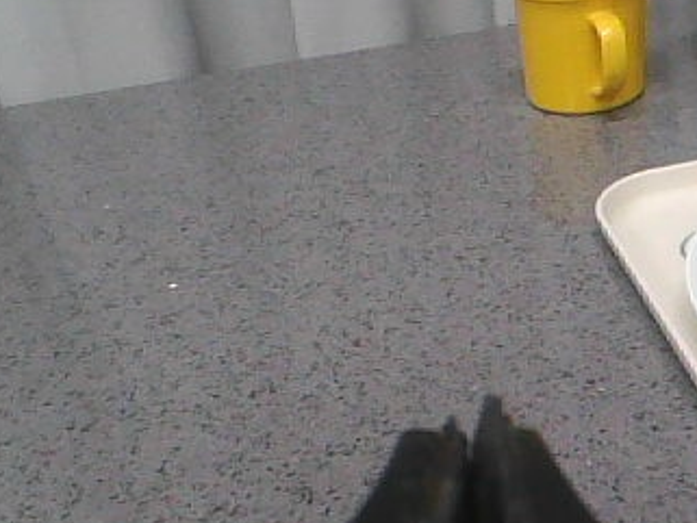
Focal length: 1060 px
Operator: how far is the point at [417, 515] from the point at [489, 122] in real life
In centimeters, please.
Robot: 50.3 cm
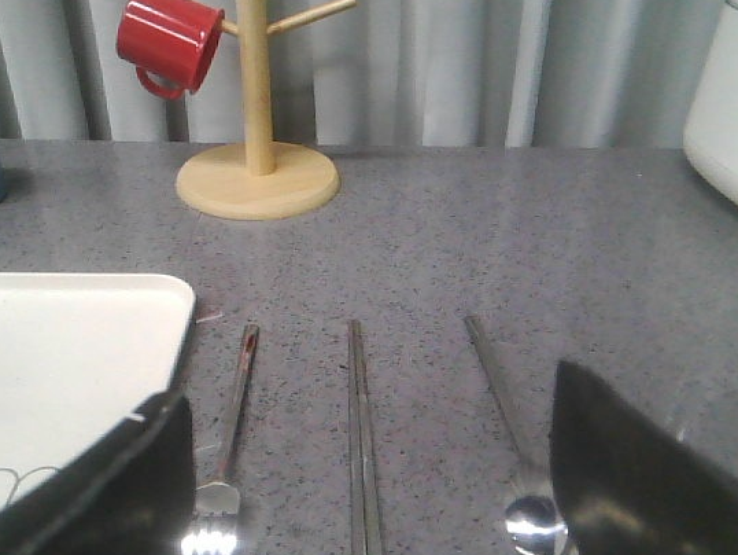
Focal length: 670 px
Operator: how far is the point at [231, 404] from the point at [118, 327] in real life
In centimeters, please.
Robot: 10.6 cm
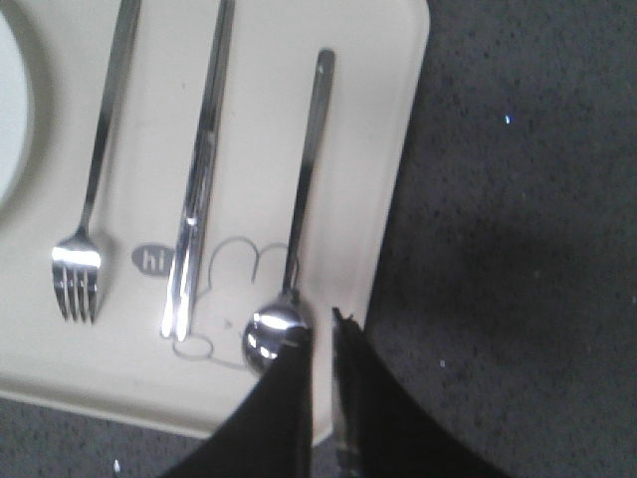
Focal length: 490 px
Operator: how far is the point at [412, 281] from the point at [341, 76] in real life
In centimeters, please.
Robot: 11.6 cm
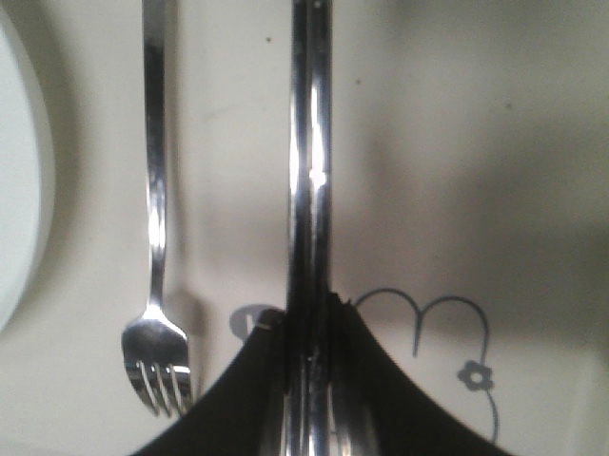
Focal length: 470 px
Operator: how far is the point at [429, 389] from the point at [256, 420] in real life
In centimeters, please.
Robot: 11.2 cm
